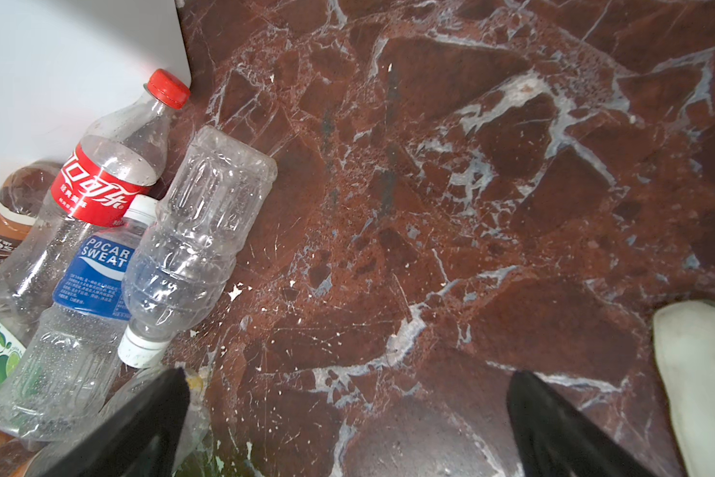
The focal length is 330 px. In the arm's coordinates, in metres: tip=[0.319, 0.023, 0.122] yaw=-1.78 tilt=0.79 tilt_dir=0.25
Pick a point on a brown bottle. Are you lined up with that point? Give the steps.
Brown bottle: at (9, 215)
Where the gripper would land if it went straight down: (418, 328)
Offset right in the picture ~ -0.345 m
Offset up in the picture ~ 0.082 m
Picture right, in the arm's axes = (cos(yaw), sin(yaw)) = (cos(-1.78), sin(-1.78)) = (-0.208, -0.978)
Picture up, in the arm's axes = (-sin(yaw), cos(yaw)) = (0.978, -0.208)
Move = offset right * picture right + offset up * picture up = -0.345 * (-0.208, -0.978) + 0.082 * (0.978, -0.208) = (0.152, 0.320) m
New position = tip + move = (0.319, 0.023) + (0.152, 0.320) = (0.471, 0.343) m
Distance to move = sqrt(0.152**2 + 0.320**2) = 0.354 m
Lined up (within 0.02 m)? 0.354 >= 0.02, so no
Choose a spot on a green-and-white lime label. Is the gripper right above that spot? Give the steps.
Green-and-white lime label: at (3, 349)
Where the gripper would land if it went straight down: (418, 328)
Offset right in the picture ~ -0.364 m
Offset up in the picture ~ -0.028 m
Picture right, in the arm's axes = (cos(yaw), sin(yaw)) = (cos(-1.78), sin(-1.78)) = (-0.208, -0.978)
Picture up, in the arm's axes = (-sin(yaw), cos(yaw)) = (0.978, -0.208)
Move = offset right * picture right + offset up * picture up = -0.364 * (-0.208, -0.978) + (-0.028) * (0.978, -0.208) = (0.048, 0.362) m
New position = tip + move = (0.319, 0.023) + (0.048, 0.362) = (0.367, 0.385) m
Distance to move = sqrt(0.048**2 + 0.362**2) = 0.365 m
Lined up (within 0.02 m)? 0.365 >= 0.02, so no
